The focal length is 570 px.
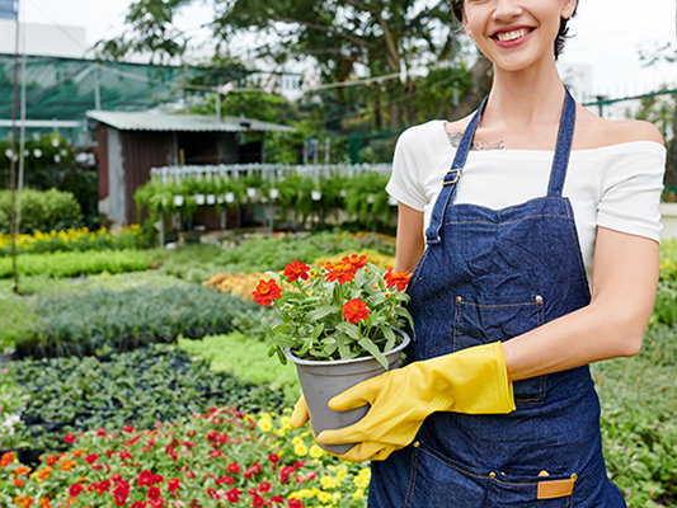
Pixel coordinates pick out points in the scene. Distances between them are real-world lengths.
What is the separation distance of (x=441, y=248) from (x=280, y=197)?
8795 mm

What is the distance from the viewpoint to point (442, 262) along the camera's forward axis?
111 centimetres

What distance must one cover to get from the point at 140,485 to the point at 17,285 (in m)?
5.79

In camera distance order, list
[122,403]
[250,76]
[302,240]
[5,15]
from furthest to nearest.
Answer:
1. [5,15]
2. [250,76]
3. [302,240]
4. [122,403]

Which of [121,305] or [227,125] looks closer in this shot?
[121,305]

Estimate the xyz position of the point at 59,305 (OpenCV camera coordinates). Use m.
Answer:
(-2.73, 0.50, 5.49)

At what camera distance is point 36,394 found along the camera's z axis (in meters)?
3.65

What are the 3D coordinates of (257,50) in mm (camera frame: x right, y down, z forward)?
(-1635, -4099, 11380)

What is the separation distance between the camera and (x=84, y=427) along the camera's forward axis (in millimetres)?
3338

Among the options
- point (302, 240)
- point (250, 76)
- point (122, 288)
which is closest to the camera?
point (122, 288)

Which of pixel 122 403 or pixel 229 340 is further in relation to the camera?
pixel 229 340

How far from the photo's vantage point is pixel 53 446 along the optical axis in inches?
120

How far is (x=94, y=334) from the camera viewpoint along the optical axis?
4778 millimetres

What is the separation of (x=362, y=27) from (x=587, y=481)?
11.1 m

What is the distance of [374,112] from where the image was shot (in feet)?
43.5

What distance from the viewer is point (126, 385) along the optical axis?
3.94 metres

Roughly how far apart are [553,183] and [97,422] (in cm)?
315

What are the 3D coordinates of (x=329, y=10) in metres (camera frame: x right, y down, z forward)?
(-0.17, -4.69, 10.94)

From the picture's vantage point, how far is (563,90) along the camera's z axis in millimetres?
1162

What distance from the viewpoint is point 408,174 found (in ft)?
4.18

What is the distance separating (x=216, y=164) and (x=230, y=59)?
8.93ft

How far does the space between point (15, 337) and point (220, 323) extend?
5.47 feet

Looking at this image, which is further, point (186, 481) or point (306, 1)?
point (306, 1)
